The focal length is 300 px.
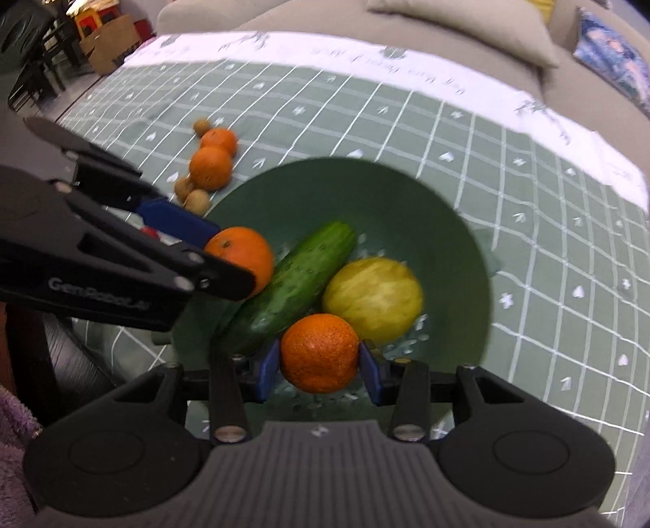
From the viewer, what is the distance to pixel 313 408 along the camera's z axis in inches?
8.22

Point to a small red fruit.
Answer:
[150, 232]

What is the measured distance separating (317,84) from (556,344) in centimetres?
43.8

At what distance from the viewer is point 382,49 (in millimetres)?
429

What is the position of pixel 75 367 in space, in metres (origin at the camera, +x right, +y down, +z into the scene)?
(-0.232, 0.088, 0.205)

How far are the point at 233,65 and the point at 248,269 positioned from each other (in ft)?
1.53

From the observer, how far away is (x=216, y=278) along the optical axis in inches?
5.21

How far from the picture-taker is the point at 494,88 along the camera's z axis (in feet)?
1.25

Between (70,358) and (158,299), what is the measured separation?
0.24 metres

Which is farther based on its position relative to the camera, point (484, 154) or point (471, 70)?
point (471, 70)

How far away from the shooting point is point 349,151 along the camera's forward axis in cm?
31.5

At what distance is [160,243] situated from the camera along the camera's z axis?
0.10 metres

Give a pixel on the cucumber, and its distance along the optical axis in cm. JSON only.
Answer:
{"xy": [296, 284], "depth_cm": 20.0}

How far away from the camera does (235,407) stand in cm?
6.8

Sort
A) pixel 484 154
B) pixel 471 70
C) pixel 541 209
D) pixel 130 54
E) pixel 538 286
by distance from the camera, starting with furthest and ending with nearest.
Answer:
pixel 130 54, pixel 471 70, pixel 484 154, pixel 541 209, pixel 538 286

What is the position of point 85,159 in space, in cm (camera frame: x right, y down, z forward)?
(-11.6, -5.6, 10.8)

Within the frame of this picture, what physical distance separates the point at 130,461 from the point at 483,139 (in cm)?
42.7

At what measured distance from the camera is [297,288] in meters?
0.20

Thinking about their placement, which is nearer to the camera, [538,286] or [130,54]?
[538,286]
